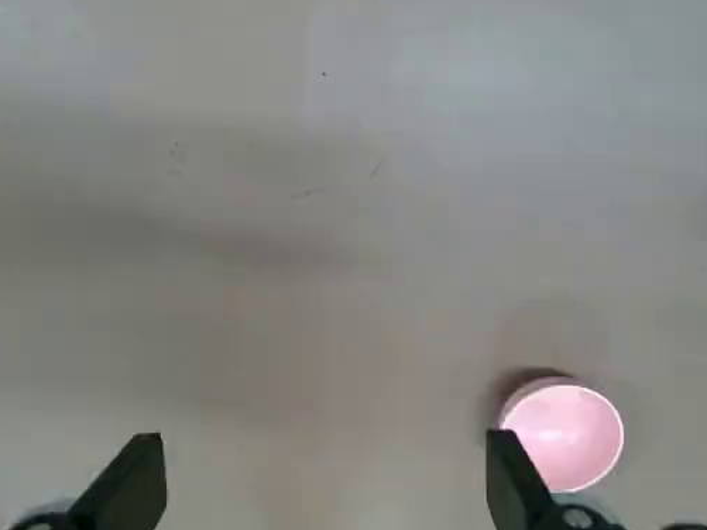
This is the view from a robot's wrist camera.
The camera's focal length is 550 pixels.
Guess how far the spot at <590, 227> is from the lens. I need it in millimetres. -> 520 mm
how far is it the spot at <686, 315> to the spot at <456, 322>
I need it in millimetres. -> 229 mm
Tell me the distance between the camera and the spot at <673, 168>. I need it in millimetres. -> 500 mm
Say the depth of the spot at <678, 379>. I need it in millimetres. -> 560 mm
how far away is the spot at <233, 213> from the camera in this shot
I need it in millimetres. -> 532 mm
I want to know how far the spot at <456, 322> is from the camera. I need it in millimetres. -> 553 mm
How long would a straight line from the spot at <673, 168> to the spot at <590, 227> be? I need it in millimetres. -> 92 mm
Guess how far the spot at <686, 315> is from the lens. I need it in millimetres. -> 540 mm
